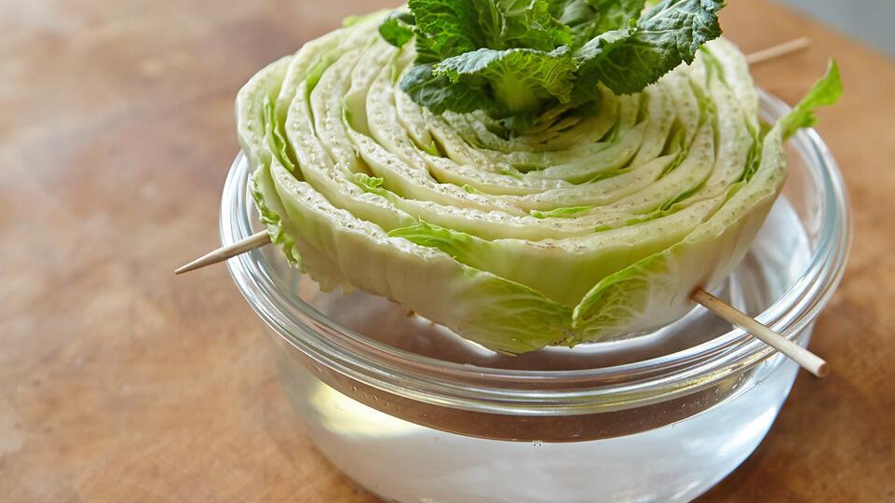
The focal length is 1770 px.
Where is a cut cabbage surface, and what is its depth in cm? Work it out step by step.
Location: (513, 194)
Endpoints: (256, 175), (771, 204)
Size in the image = √((771 − 256)² + (204 − 175)²) = 516 px
True size ≈ 11.8 cm
Depth = focal length × true size / size in the image = 1770 × 11.8 / 516 = 40.5 cm
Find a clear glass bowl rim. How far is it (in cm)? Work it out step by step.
Location: (549, 381)
Endpoints: (273, 329), (831, 295)
Size in the image = √((831 − 273)² + (329 − 295)²) = 559 px
True size ≈ 12.4 cm
Depth = focal length × true size / size in the image = 1770 × 12.4 / 559 = 39.3 cm
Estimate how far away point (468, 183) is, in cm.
40.8
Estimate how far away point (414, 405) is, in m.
0.392
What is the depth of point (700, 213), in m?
0.396
